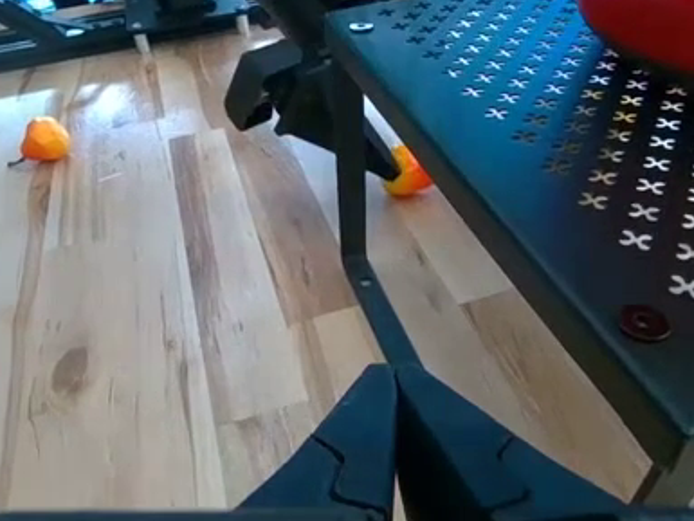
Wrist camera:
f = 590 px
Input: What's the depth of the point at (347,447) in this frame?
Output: about 70 mm
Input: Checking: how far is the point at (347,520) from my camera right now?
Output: about 34 mm
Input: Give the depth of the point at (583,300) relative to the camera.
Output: about 116 mm
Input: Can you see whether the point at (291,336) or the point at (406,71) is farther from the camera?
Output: the point at (291,336)
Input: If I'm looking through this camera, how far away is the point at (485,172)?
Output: about 153 mm
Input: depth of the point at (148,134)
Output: about 477 mm
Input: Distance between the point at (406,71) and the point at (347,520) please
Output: about 188 mm
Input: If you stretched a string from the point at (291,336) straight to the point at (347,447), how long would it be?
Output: about 229 mm
